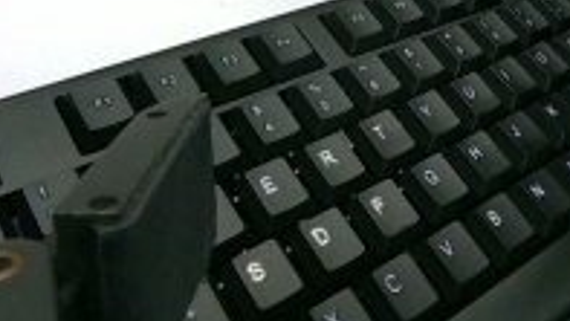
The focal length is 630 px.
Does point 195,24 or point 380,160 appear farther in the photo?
point 195,24

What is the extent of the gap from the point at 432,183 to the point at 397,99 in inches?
1.25

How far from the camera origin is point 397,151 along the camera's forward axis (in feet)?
0.579

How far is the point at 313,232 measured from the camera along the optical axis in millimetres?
159

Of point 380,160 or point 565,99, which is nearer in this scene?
point 380,160

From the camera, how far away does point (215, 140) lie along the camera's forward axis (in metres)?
0.168

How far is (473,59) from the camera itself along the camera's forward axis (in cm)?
20.5

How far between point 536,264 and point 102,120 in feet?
0.396

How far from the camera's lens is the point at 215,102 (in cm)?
17.9

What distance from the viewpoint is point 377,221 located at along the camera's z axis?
0.164 m

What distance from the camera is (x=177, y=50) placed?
0.183m

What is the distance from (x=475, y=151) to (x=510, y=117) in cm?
2.1

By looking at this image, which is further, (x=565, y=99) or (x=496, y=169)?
(x=565, y=99)

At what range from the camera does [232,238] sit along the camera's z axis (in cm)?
15.5

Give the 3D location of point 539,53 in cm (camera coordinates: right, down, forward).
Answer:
(9.0, -3.8, 21.2)

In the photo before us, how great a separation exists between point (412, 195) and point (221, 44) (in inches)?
2.76

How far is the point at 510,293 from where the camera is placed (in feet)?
0.533

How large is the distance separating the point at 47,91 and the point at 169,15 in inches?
2.53

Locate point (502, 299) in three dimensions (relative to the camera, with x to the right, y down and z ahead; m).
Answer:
(0.056, 0.036, 0.161)

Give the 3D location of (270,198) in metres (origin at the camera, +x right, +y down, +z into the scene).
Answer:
(-0.003, 0.009, 0.162)

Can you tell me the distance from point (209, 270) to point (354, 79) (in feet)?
0.237
